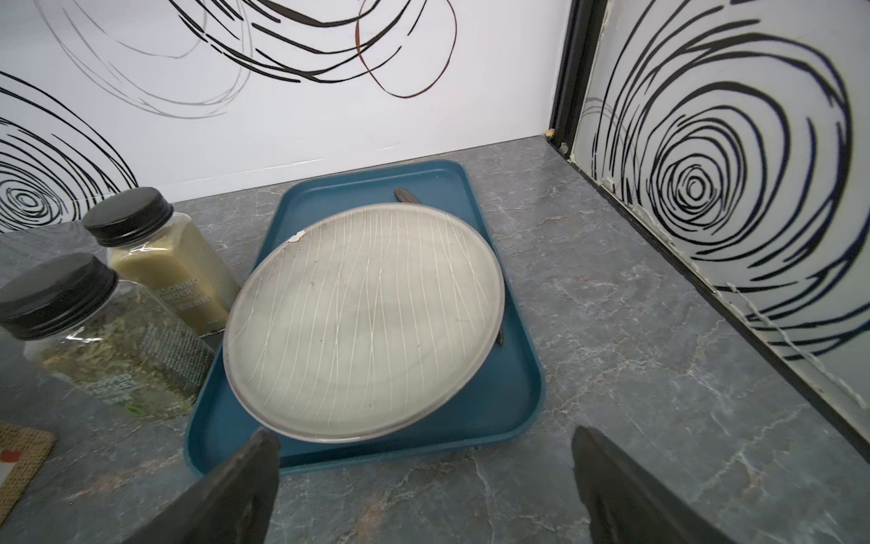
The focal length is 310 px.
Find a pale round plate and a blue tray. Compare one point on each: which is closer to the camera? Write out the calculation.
Pale round plate: pixel (364, 323), depth ≈ 22.8 cm
Blue tray: pixel (494, 409), depth ≈ 18.5 cm
Comparison: 18.5 < 22.8
Closer to the camera: blue tray
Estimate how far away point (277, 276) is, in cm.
26.1
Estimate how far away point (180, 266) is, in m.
0.204
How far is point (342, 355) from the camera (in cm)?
21.1
